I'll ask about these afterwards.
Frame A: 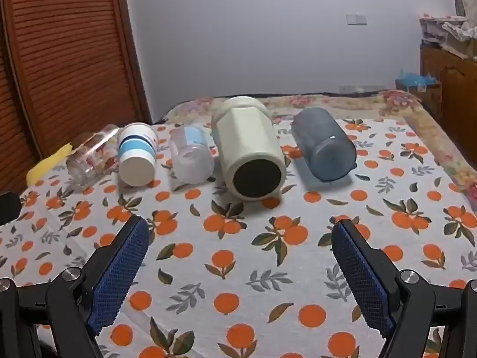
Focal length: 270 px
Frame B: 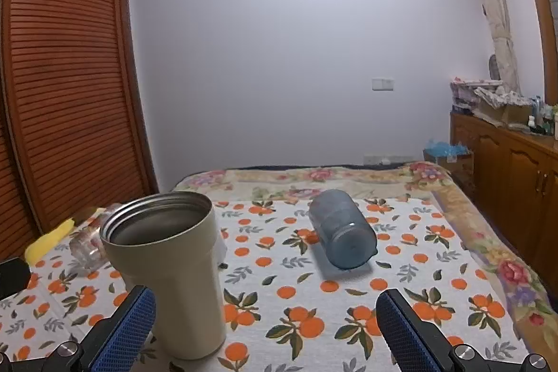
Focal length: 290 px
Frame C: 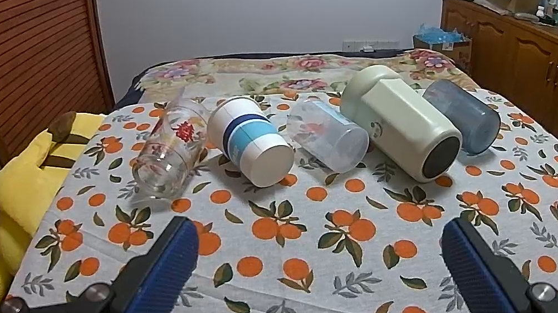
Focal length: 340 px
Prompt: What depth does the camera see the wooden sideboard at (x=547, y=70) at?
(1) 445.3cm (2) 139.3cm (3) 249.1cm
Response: 2

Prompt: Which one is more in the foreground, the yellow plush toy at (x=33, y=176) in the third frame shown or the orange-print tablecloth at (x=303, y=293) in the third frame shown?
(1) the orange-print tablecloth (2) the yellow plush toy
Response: 1

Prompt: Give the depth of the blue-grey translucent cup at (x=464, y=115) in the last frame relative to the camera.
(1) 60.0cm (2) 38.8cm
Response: 2

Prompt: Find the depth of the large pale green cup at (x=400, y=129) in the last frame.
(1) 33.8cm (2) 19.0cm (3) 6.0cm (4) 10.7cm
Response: 1

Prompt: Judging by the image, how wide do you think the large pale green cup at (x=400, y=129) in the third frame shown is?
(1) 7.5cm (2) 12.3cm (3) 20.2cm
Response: 1

